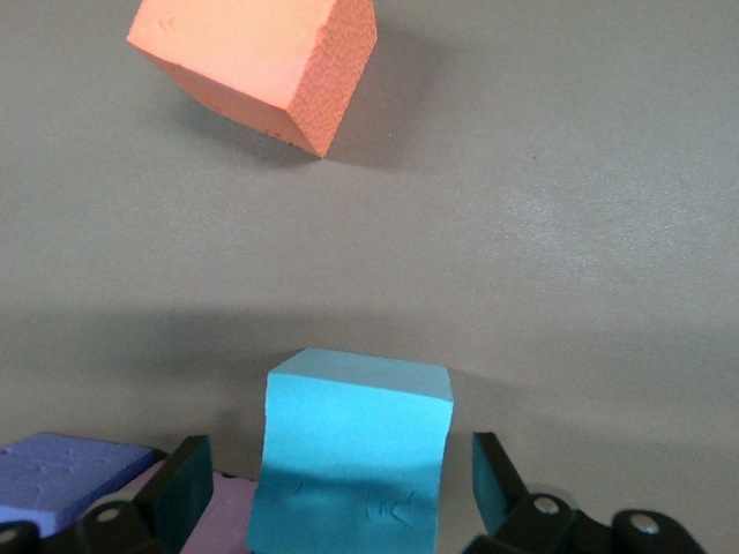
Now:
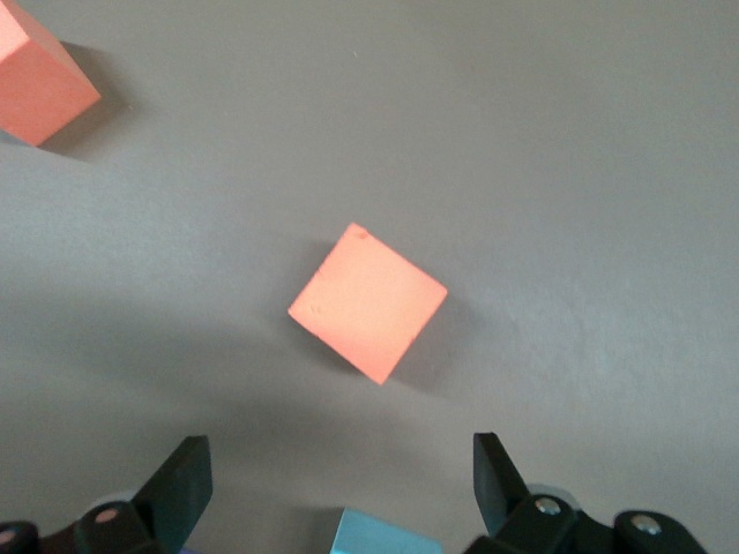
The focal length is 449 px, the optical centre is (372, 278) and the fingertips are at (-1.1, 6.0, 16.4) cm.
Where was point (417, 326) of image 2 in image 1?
[326, 12]
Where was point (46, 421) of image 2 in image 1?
out of view
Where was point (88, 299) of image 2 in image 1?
out of view
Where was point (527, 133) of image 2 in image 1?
out of view
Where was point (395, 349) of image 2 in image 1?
[299, 51]
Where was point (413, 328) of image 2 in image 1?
[319, 13]
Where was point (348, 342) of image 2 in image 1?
[227, 63]
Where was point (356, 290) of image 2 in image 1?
out of view
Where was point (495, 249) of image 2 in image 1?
out of view
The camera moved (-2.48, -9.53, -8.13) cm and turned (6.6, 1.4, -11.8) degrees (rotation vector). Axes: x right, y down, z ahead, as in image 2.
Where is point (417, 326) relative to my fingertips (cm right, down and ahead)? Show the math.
Same point in image 1: (326, 12)
Lens distortion: small
With the camera's turn undone = (326, 12) rotated by (-6.6, -1.4, 11.8) degrees = (365, 73)
Shift in y = 73 − 326 = -253 px
Pixels from centre = 73 − 278 = -205 px
Depth = (focal length × move down − pixels from centre × move ahead) ÷ shift = (449 × (-9.53) − (-205) × (-8.13)) ÷ (-253) = (-4278.97 − 1666.65) ÷ (-253) = -5945.62 ÷ (-253) = 23.5 cm
Right of the camera = (x − centre x) × depth ÷ focal length = (417 − 372) × 23.5 ÷ 449 = 2.4 cm
Down from the camera = (y − centre y) × depth ÷ focal length = (326 − 278) × 23.5 ÷ 449 = 2.5 cm
From the fingertips = (right, down, depth) − fingertips = (2.4, 2.5, 23.5) − (-1.1, 6.0, 16.4) = (3.5, -3.5, 7.1) cm
Between the fingers? no
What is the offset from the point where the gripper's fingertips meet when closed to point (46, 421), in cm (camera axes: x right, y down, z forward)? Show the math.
Same point in image 1: out of view, so can't triangulate
Estimated depth ≈ 29.3 cm
Right of the camera ≈ -21.5 cm
Down from the camera ≈ 9.5 cm
From the fingertips = (right, down, depth) − fingertips = (-21.5, 9.5, 29.3) − (-1.1, 6.0, 16.4) = (-20.4, 3.5, 12.9) cm
Between the fingers? no
